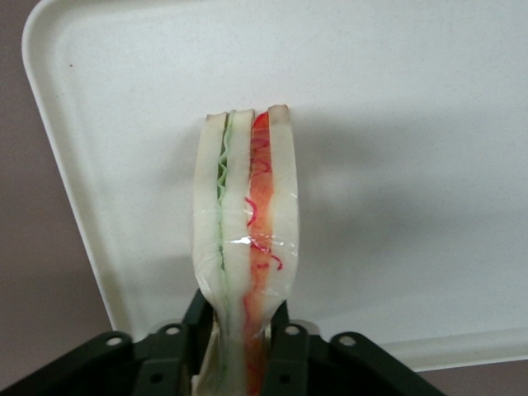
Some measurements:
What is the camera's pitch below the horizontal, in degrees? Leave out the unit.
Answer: 72
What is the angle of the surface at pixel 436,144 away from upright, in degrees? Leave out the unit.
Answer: 90
